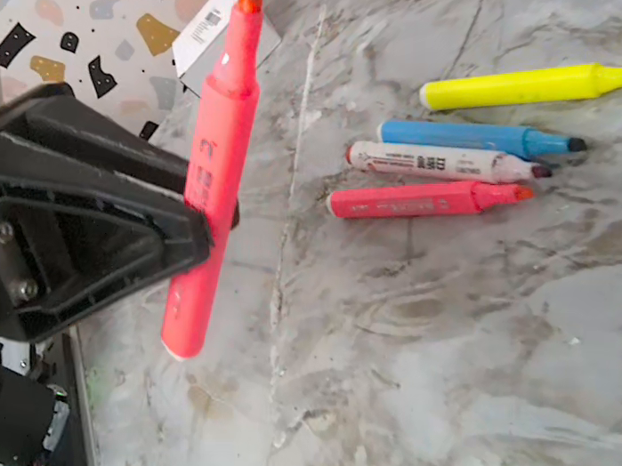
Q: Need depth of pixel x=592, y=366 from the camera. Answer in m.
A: 0.243
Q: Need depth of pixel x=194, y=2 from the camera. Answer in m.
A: 0.692
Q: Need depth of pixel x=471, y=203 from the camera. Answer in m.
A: 0.305
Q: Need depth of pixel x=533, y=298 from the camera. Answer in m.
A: 0.271
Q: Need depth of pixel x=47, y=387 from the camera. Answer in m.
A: 0.469
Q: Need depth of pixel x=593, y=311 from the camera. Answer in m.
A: 0.253
